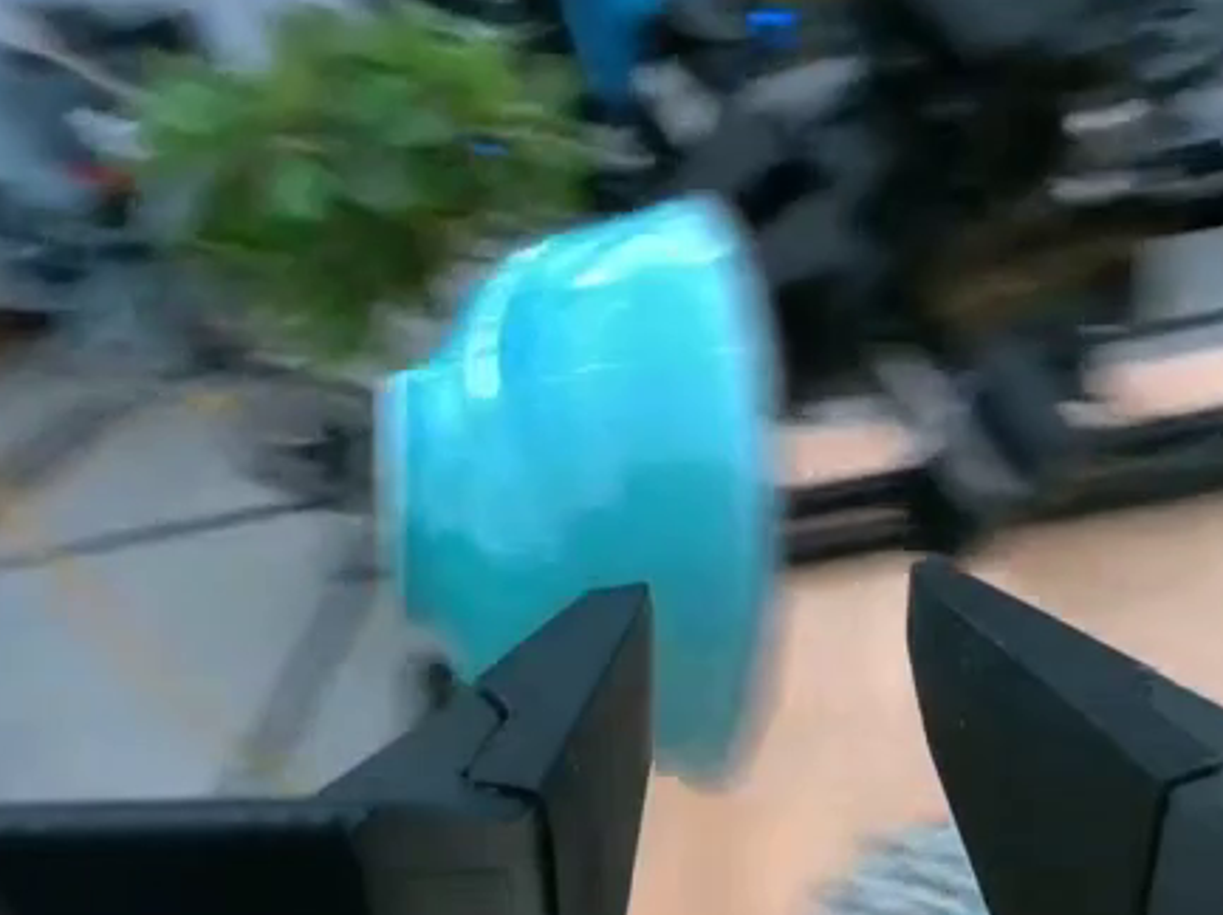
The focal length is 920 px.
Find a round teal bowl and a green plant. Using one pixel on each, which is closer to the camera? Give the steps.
Round teal bowl: at (642, 487), depth: about 13.9 cm
Green plant: at (385, 153), depth: about 38.0 cm
Depths: 13.9 < 38.0
Closer to the camera: round teal bowl
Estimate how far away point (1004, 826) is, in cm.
8.1
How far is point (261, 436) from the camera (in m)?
2.391
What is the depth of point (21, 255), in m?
4.407
